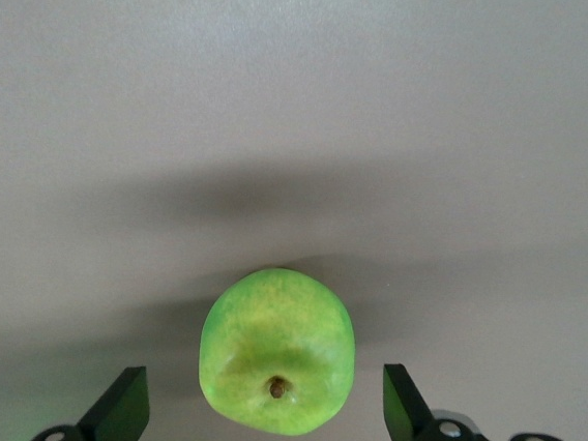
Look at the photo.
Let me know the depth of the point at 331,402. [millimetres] I'd say 188 mm.
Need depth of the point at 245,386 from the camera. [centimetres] 18.0 cm, roughly.
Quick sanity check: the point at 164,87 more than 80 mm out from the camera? Yes
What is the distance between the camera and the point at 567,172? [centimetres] Looks like 22.2 cm.
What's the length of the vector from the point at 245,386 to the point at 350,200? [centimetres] Straight line: 11.0 cm.
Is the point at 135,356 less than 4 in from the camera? No
